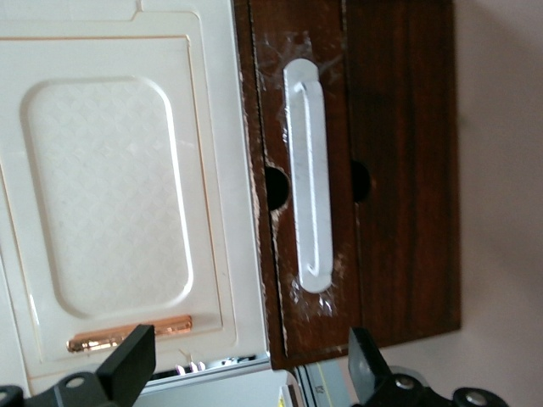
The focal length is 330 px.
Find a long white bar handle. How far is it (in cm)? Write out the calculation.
Location: (306, 175)
Endpoints: (301, 58), (318, 292)
Apparent size = √((318 - 301)² + (292 - 58)²) = 235 px
True size ≈ 20.7 cm
Depth = focal length · true size / apparent size = 330 · 20.7 / 235 = 29.1 cm
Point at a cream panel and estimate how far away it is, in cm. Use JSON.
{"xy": [111, 195], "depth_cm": 28.1}
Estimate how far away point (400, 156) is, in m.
0.313
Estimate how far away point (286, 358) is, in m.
0.306
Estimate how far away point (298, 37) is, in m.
0.279
